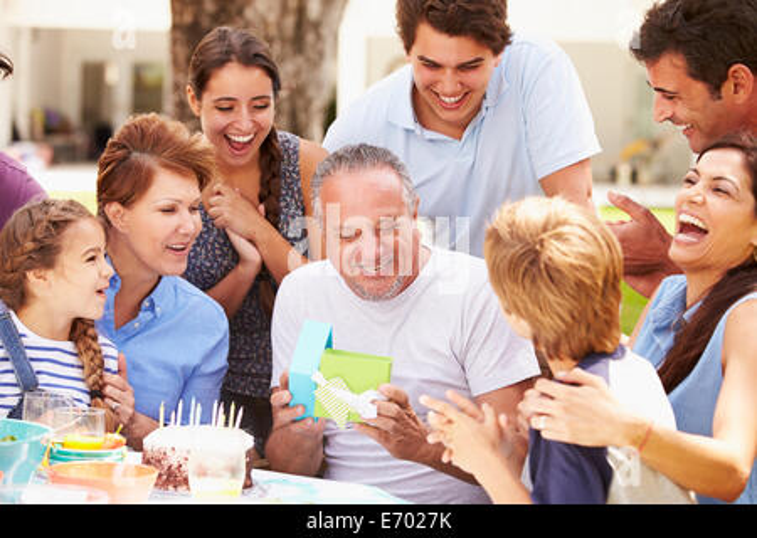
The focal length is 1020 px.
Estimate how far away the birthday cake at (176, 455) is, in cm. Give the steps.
Edge pixels: (141, 457), (250, 455)
Physical size ≈ 24.8 cm
Apparent size = sqrt((250 - 141)^2 + (457 - 455)^2) = 109 px
Depth = focal length * physical size / apparent size = 1020 * 24.8 / 109 = 232.1 cm
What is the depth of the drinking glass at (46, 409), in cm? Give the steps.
Edge pixels: (22, 406), (73, 406)
Physical size ≈ 12.4 cm
Apparent size = 73 - 22 = 51 px
Depth = focal length * physical size / apparent size = 1020 * 12.4 / 51 = 248.0 cm
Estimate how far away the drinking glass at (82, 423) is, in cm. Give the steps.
Edge pixels: (53, 425), (105, 420)
Physical size ≈ 12.7 cm
Apparent size = sqrt((105 - 53)^2 + (425 - 420)^2) = 52 px
Depth = focal length * physical size / apparent size = 1020 * 12.7 / 52 = 249.1 cm
